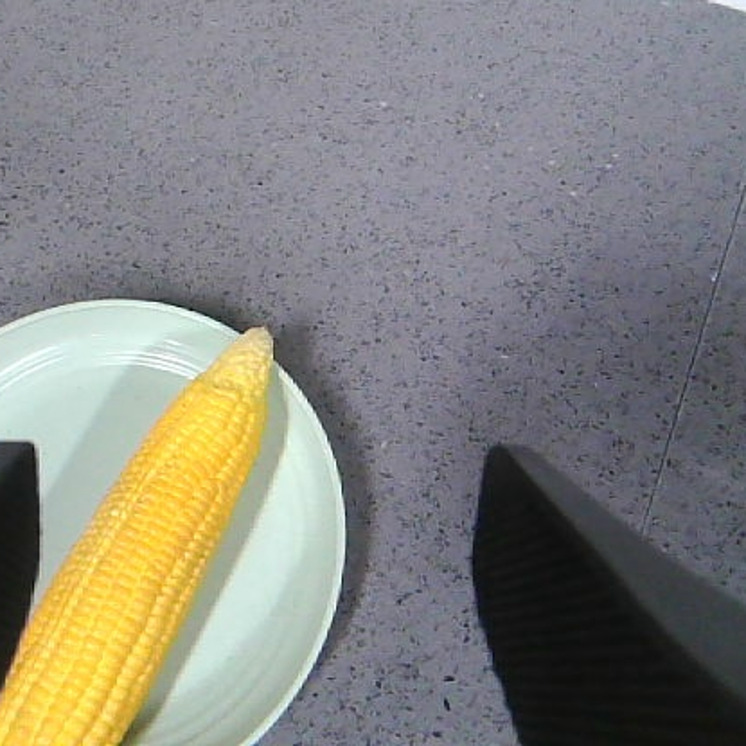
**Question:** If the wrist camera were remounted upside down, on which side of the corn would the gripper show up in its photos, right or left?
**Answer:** left

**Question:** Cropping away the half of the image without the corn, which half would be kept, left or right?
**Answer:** left

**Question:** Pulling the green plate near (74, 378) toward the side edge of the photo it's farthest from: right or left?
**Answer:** right

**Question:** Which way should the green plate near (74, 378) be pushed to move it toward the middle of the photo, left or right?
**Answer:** right

